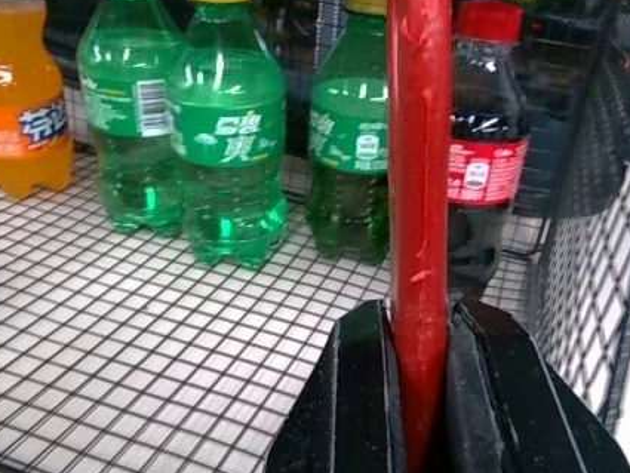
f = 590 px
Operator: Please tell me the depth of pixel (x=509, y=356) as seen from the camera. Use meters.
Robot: ~0.07m
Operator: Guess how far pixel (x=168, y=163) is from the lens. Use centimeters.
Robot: ~37cm
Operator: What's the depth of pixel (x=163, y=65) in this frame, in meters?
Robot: ~0.35m
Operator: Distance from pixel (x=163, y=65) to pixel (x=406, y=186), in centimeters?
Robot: ~30cm
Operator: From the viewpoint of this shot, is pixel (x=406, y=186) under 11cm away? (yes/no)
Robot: yes
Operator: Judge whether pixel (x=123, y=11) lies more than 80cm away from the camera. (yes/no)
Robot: no
